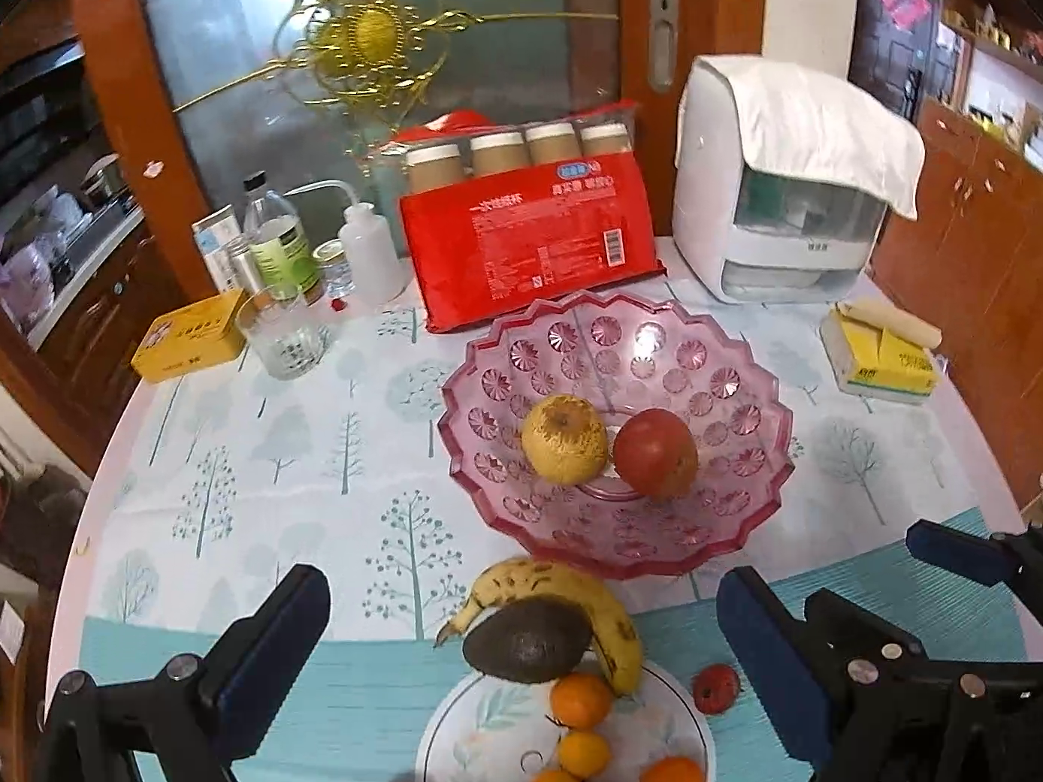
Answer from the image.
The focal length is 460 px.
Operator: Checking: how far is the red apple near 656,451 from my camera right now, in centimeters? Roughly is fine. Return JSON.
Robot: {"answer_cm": 33}
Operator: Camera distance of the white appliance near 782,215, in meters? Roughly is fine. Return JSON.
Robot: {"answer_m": 0.41}
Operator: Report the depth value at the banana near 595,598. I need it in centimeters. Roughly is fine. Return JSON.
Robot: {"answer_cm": 29}
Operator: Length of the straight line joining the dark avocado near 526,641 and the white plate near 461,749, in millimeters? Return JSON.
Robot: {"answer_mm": 99}
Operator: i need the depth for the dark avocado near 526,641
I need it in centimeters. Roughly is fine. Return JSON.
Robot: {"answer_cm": 26}
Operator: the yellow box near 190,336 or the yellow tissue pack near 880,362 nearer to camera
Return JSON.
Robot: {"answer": "yellow tissue pack"}
